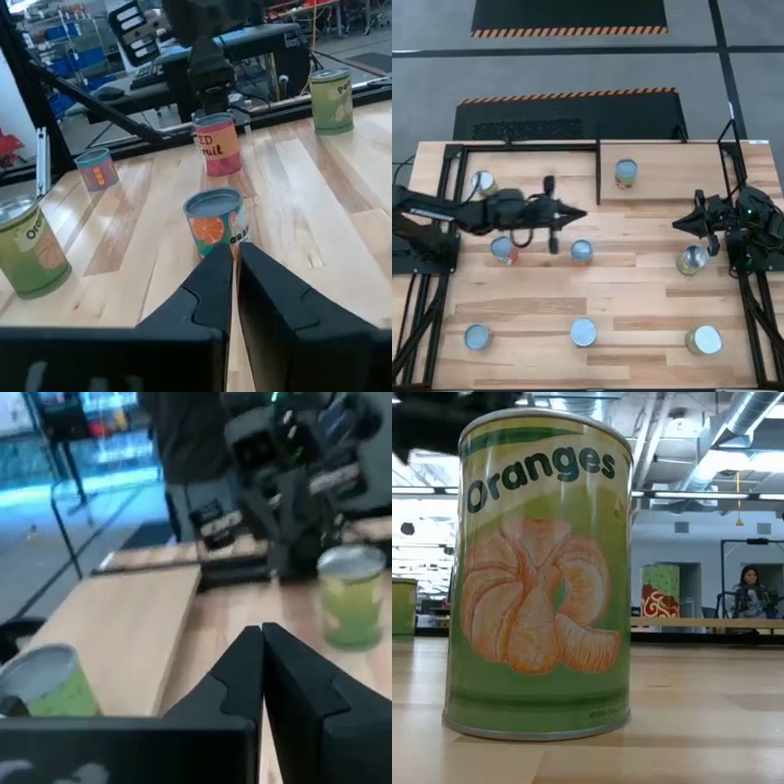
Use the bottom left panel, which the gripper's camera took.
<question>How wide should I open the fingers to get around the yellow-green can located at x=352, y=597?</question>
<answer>2.4 in</answer>
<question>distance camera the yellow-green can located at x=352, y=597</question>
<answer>15.6 in</answer>
